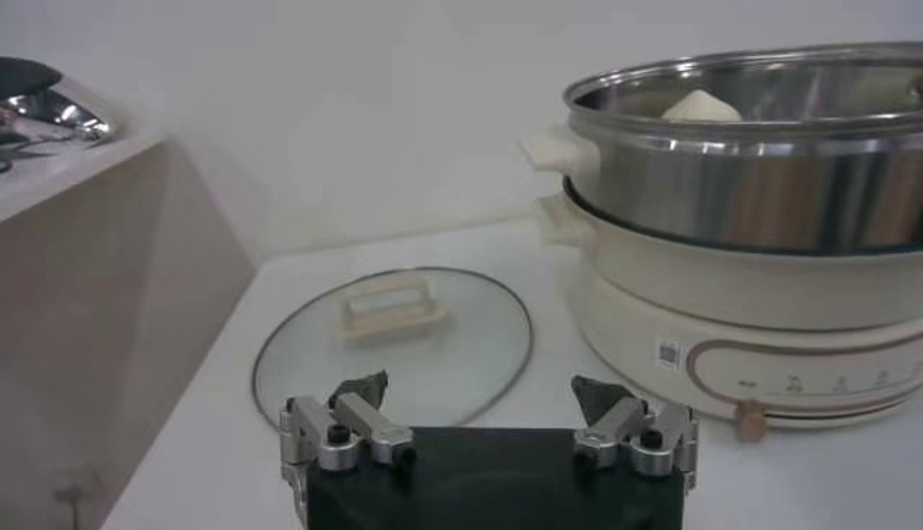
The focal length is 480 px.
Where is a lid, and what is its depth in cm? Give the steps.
Location: (430, 324)
Edges: (264, 347), (531, 347)
Span in pixels = 531 − 264 = 267 px
Physical span ≈ 28.1 cm
Depth = focal length × physical span / span in pixels = 480 × 28.1 / 267 = 50.5 cm
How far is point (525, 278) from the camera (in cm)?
56.5
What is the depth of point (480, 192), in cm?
70.0
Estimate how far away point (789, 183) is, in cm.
25.2
